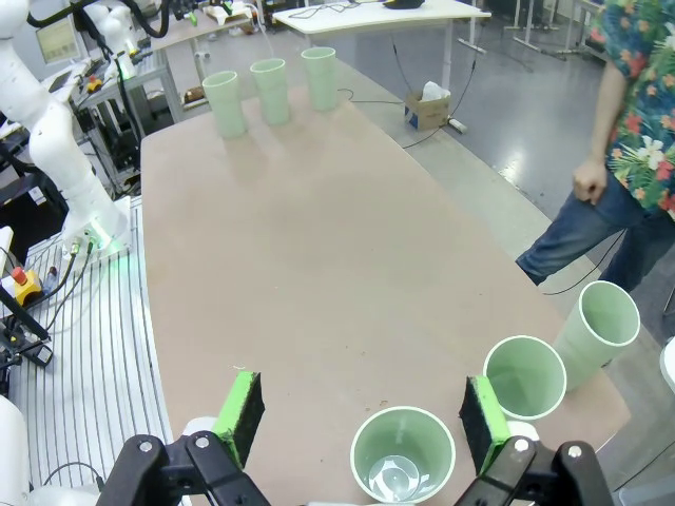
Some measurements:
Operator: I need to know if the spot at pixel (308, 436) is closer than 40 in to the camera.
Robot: Yep
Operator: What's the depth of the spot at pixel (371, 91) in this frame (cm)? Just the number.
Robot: 303.7
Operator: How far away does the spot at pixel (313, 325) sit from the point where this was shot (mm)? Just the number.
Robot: 565
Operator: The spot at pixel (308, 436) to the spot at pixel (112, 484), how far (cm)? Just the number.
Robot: 42.8
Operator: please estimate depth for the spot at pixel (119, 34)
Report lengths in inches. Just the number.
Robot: 66.7
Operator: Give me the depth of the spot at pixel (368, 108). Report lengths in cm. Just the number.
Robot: 283.8
